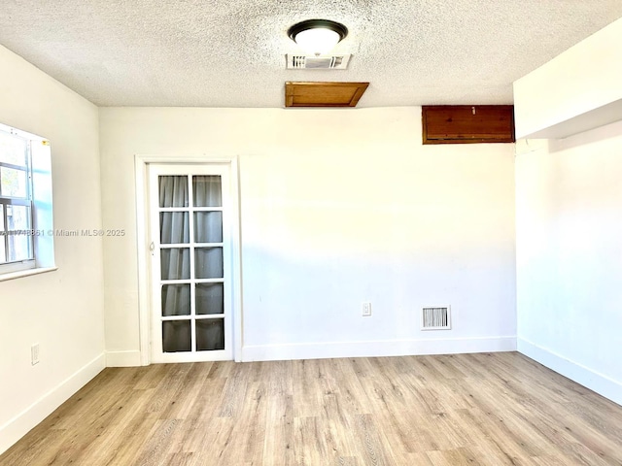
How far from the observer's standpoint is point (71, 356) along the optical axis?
288 centimetres

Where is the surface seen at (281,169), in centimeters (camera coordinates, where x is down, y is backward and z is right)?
(-60, -353, -28)

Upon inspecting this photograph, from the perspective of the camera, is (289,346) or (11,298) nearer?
(11,298)

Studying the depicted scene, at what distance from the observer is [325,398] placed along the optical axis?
2.74 meters

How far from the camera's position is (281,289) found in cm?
354

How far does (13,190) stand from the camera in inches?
95.7

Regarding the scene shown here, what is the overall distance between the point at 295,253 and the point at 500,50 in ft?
7.40

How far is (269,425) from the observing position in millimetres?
2389

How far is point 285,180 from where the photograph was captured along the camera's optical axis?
11.6 feet

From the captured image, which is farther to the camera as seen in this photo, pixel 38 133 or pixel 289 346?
pixel 289 346

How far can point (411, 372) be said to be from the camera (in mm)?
3195

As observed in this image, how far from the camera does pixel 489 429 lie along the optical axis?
7.53 feet

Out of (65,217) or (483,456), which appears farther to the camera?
(65,217)

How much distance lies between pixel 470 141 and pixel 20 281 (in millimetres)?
3815

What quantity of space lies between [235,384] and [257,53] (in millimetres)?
2486

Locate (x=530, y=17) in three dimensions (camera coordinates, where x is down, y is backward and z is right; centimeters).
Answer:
(-119, -206, 121)

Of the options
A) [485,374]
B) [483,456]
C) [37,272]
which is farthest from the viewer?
[485,374]

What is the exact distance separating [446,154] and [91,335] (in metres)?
3.64

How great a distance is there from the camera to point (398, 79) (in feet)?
9.50

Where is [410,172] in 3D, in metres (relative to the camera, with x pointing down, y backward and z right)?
(-0.59, -3.62, 0.97)

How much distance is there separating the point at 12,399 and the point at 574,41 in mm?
4128

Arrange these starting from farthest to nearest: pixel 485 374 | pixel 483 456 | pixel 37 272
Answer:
1. pixel 485 374
2. pixel 37 272
3. pixel 483 456

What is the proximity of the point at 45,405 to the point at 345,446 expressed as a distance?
2.04 meters
